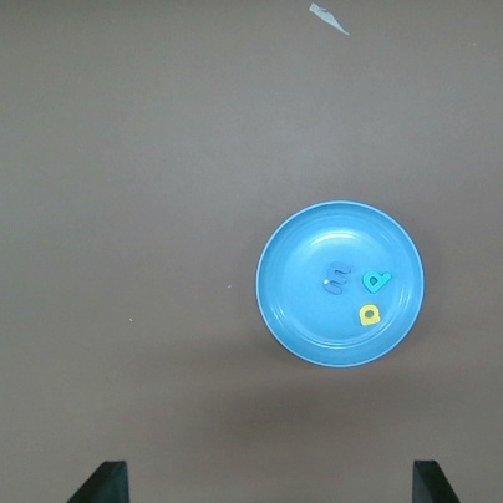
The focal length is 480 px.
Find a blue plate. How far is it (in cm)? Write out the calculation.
Pixel: (339, 270)
Edges: (257, 283), (422, 283)
Apparent size = 422 − 257 = 165 px
Actual size ≈ 19.6 cm
Distance = focal length × actual size / apparent size = 480 × 19.6 / 165 = 57.0 cm
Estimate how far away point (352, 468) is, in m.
0.62
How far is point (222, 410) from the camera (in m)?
0.61
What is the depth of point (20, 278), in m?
0.59
